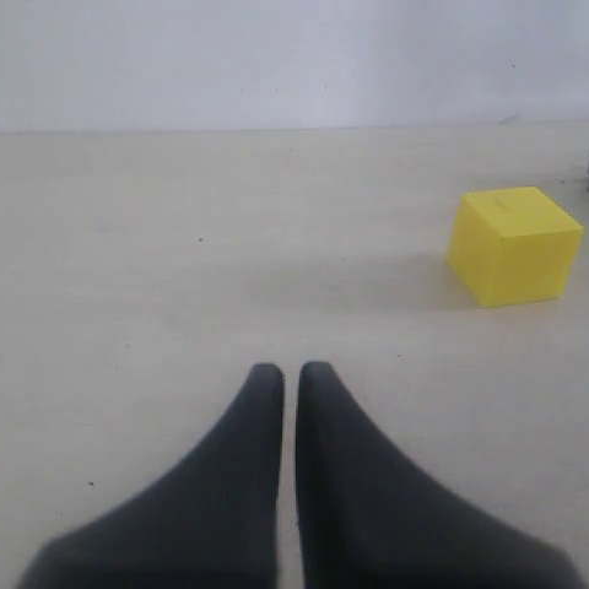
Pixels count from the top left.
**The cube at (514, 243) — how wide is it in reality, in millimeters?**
90mm.

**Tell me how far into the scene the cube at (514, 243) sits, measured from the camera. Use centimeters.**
39.6cm.

